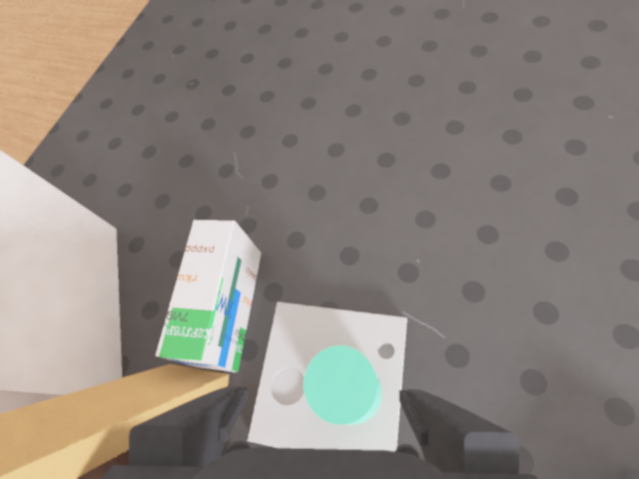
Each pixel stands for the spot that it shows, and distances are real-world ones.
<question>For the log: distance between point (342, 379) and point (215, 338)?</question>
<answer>78 mm</answer>
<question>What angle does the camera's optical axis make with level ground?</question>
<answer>63°</answer>
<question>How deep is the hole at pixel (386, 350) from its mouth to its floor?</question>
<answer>6 mm</answer>
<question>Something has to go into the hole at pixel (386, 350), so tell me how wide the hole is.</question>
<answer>10 mm</answer>
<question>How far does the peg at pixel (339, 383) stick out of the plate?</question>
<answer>48 mm</answer>
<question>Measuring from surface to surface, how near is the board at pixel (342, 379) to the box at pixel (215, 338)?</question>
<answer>19 mm</answer>
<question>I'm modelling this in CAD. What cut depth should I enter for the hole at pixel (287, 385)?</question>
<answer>4 mm</answer>
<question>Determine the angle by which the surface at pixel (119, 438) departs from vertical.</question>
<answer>0°</answer>
